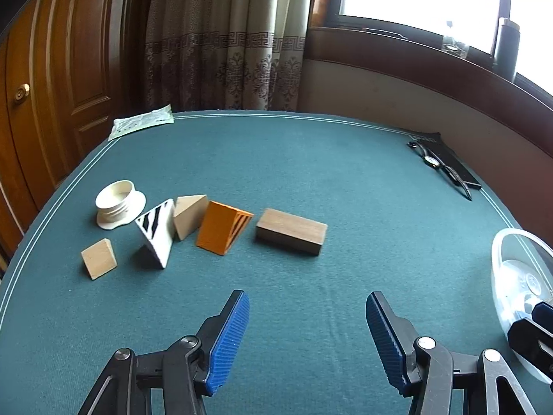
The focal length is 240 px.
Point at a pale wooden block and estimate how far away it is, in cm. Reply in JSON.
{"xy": [278, 227], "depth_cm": 20.6}
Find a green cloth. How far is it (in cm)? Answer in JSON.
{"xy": [306, 399], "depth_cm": 12.2}
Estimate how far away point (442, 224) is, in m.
0.266
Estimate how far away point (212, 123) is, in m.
0.389
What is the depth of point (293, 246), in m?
0.207
